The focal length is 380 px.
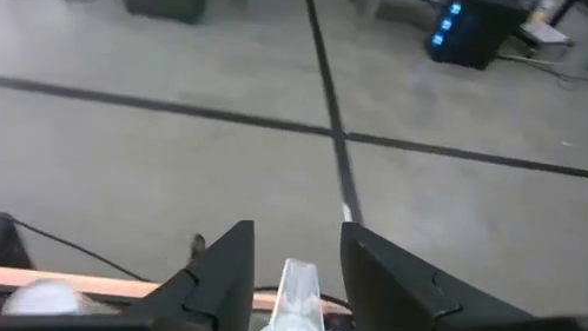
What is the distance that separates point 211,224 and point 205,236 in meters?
0.062

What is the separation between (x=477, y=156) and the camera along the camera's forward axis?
2346 millimetres

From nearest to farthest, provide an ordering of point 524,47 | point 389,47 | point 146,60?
point 146,60, point 389,47, point 524,47

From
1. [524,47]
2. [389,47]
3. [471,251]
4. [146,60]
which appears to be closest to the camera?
[471,251]

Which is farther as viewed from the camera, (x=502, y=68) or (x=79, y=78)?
(x=502, y=68)

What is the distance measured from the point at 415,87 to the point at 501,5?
85.5cm

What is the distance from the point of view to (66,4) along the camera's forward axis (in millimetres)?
2353

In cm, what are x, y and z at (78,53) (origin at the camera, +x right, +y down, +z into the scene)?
(-120.6, -62.6, 204.5)

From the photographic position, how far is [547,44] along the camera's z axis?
3550 mm

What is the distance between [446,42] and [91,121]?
2.557 meters

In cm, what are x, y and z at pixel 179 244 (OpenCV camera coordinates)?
(-43.4, 29.9, 141.5)

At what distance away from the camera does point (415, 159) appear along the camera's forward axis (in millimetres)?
2160

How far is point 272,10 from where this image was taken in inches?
118.04

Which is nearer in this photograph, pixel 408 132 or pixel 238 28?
pixel 408 132

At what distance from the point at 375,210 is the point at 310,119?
0.645 meters

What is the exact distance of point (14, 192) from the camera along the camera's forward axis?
137.4cm

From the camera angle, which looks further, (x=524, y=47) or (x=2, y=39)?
(x=524, y=47)

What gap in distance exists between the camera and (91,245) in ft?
4.311

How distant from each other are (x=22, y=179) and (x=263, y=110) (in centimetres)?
118.6

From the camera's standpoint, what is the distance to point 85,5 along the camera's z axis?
2.397 m

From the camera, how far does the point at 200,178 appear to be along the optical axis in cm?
166.3

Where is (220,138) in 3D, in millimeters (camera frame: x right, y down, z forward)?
(-364, -133, 1873)

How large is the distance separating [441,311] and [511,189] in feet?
8.014
